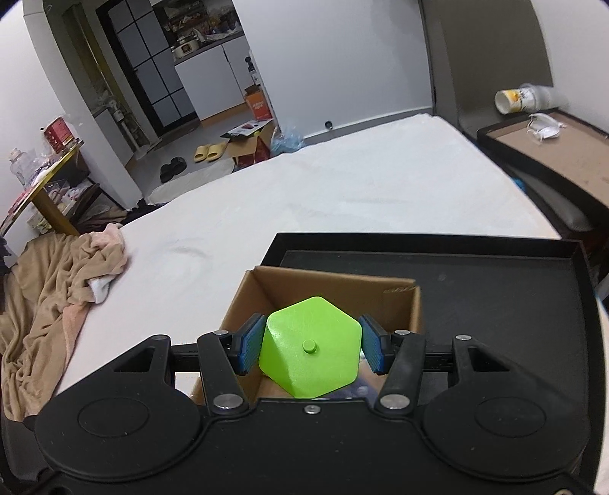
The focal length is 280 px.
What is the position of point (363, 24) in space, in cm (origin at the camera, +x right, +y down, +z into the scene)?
(25.3, -112.5, 105.7)

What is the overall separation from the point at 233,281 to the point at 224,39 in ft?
8.137

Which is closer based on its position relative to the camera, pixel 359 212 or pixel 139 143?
pixel 359 212

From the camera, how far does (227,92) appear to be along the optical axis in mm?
2220

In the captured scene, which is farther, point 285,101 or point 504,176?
point 285,101

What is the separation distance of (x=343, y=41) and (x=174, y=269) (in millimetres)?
1326

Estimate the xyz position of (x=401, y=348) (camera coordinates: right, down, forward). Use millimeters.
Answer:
(28, 31, 83)

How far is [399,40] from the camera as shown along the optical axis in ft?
3.688

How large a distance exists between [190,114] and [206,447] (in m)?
3.392

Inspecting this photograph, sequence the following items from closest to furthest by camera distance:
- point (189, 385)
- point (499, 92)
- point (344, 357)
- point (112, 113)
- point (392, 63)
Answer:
point (344, 357) → point (189, 385) → point (499, 92) → point (392, 63) → point (112, 113)

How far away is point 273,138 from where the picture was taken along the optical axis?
134.7 cm

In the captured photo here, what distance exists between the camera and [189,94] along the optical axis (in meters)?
2.155

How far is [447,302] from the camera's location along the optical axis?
0.283m

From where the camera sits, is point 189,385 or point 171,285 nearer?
point 189,385

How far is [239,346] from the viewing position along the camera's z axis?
0.097 meters

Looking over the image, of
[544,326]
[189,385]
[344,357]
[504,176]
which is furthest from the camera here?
[504,176]

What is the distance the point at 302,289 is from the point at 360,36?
4.664ft

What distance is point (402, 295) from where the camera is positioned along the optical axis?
21.7 centimetres

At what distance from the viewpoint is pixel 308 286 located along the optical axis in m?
0.251

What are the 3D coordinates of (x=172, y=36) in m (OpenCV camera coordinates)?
(-1.405, -2.165, 1.975)

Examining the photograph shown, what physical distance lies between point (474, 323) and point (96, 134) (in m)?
2.024

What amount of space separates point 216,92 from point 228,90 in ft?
0.371

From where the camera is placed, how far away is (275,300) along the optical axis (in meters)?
0.285
